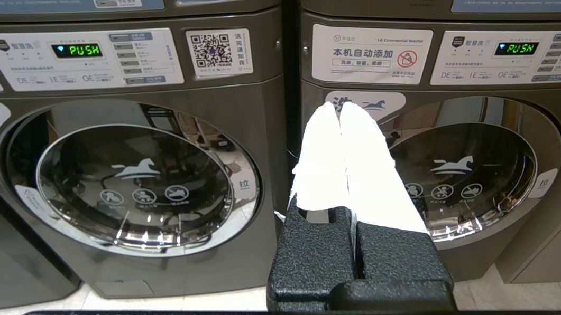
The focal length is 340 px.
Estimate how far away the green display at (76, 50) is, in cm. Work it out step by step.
Physical size ≈ 7.0 cm
Edge pixels: (54, 51), (100, 50)
Size in pixels = √((100 - 54)² + (51 - 50)²) = 46 px
Distance from the camera = focal length · physical size / size in pixels = 340 · 7.0 / 46 = 51.7 cm
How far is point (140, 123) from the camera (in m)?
0.674
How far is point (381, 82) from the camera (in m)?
0.617
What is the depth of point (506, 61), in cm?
59.1
